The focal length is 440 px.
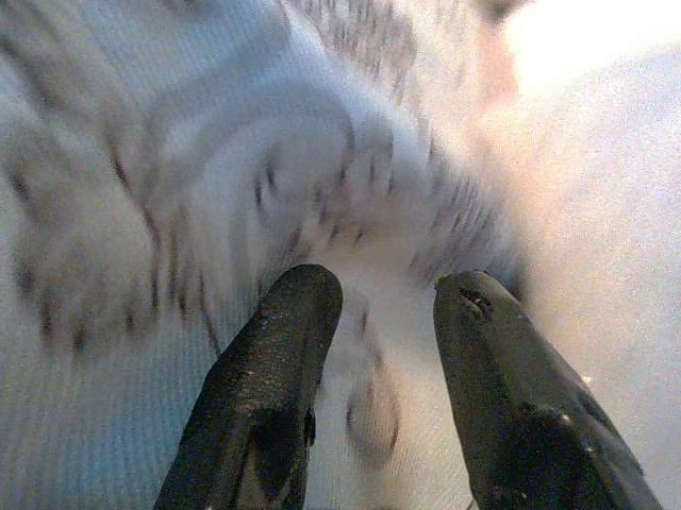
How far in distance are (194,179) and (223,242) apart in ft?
0.045

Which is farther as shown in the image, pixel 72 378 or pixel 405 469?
pixel 405 469

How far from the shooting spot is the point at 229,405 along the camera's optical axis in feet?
0.207

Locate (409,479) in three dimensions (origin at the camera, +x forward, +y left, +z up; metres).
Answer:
(0.114, -0.017, -0.058)

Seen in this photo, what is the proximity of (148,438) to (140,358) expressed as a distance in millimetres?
13

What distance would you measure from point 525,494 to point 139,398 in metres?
0.063

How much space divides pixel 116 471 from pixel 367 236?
74 millimetres

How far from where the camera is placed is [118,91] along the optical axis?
0.075 meters

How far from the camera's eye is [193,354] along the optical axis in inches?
3.05

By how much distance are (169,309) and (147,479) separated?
2.7 cm

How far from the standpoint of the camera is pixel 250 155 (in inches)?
3.52

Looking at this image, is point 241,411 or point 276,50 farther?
point 276,50

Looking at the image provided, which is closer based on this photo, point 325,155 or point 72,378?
point 72,378

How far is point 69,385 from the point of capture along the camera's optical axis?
0.066 metres

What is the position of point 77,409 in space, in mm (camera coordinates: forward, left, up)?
(66, 41, -23)

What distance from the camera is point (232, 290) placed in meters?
0.087

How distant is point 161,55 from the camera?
80 millimetres

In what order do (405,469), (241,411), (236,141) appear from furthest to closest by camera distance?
(405,469) > (236,141) > (241,411)

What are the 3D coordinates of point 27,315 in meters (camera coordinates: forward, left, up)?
(0.062, 0.046, -0.008)

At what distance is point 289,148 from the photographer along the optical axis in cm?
9.4

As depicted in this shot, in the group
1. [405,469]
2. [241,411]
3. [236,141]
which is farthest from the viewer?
[405,469]

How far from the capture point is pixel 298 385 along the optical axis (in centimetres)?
6.6
